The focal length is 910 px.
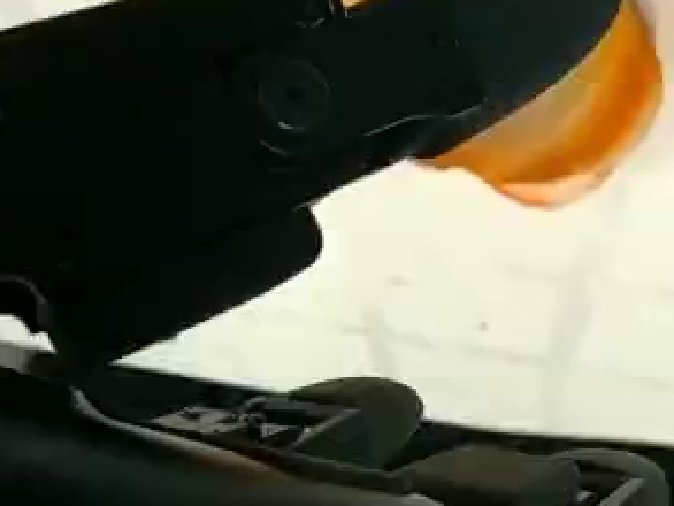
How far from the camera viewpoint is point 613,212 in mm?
281

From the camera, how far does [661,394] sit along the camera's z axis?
402 mm

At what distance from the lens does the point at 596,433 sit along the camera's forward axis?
46.9 centimetres

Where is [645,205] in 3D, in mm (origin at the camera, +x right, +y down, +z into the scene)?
(96, -15, 274)

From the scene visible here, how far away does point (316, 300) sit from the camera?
1.312ft

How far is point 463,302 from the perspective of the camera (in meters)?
0.367

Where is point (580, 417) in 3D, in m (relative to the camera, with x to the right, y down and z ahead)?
(0.126, 0.085, 0.452)

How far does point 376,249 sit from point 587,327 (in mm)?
94

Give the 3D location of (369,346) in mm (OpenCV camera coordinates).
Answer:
(16, 45, 433)

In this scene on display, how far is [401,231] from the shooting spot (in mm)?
327

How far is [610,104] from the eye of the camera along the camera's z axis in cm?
19.2

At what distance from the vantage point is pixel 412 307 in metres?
0.383

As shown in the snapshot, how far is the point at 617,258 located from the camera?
0.306 m
